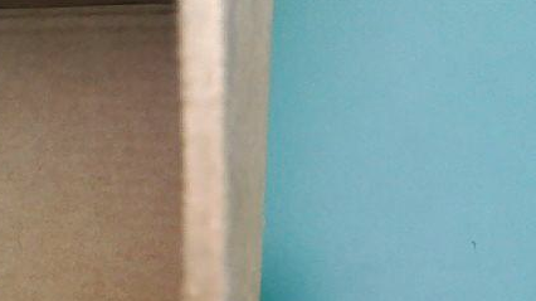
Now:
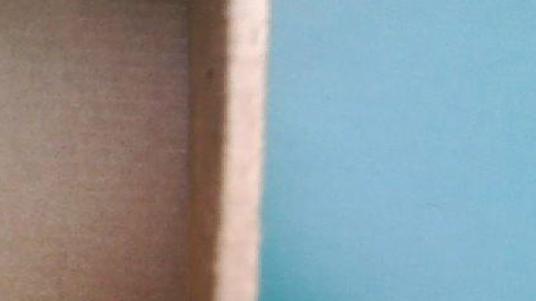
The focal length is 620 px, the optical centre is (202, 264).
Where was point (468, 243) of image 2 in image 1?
out of view
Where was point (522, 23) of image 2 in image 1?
[507, 268]
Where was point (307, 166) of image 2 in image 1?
out of view
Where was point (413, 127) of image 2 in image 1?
out of view
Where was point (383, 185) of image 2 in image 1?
out of view
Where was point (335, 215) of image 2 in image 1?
out of view
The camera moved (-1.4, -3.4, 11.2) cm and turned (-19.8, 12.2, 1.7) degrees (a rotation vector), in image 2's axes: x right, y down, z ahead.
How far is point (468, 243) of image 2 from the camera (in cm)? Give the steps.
Match in image 1: out of view, so can't triangulate
Depth by eye ≈ 17.7 cm
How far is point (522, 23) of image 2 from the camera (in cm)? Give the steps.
Match in image 1: (507, 268)
Lens distortion: small
Corrected for the turn = (507, 268) rotated by (19.8, -12.2, -1.7) degrees = (365, 46)
Shift in x = 365 - 522 = -157 px
Pixels from centre = 365 - 202 = 163 px
Depth = (focal length * move right - pixels from centre * move ahead) / shift = (620 * (-1.4) - 163 * 11.2) / (-157) = (-868 - 1825.6) / (-157) = -2693.6 / (-157) = 17.2 cm
